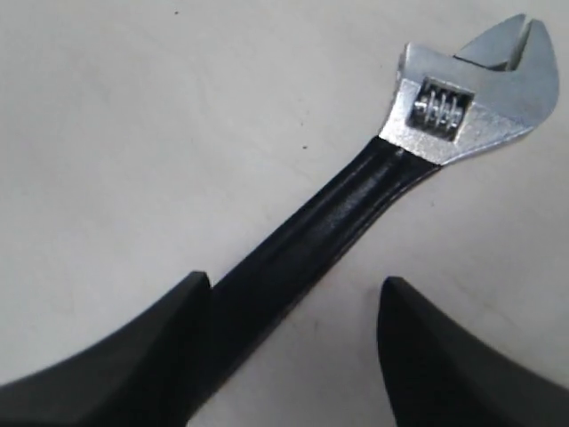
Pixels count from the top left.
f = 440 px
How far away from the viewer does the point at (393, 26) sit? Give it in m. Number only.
0.155
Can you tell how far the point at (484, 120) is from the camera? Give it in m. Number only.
0.143
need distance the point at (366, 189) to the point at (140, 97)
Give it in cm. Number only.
8.7
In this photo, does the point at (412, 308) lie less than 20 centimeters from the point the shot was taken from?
Yes
